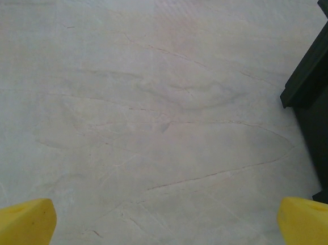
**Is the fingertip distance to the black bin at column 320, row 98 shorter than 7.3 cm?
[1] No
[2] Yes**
1

